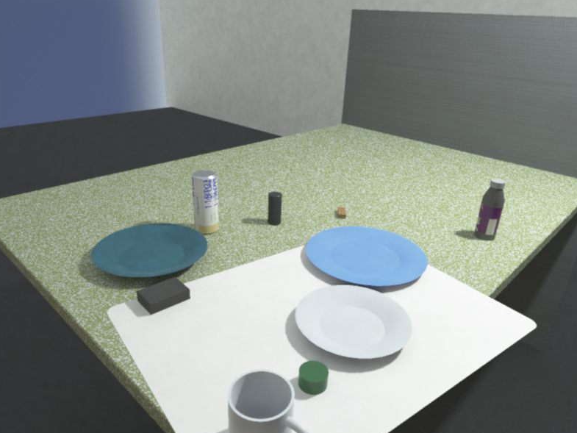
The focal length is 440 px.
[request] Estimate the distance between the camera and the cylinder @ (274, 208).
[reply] 101.5 cm
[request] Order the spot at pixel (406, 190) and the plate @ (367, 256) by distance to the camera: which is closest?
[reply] the plate @ (367, 256)
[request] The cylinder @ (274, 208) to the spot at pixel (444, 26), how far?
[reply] 108.4 cm
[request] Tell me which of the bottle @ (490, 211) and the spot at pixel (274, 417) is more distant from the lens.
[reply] the bottle @ (490, 211)
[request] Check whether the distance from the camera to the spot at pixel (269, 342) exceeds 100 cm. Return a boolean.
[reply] false
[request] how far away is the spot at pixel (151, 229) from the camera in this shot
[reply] 95.1 cm
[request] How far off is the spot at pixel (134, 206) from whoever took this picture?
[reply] 109.6 cm
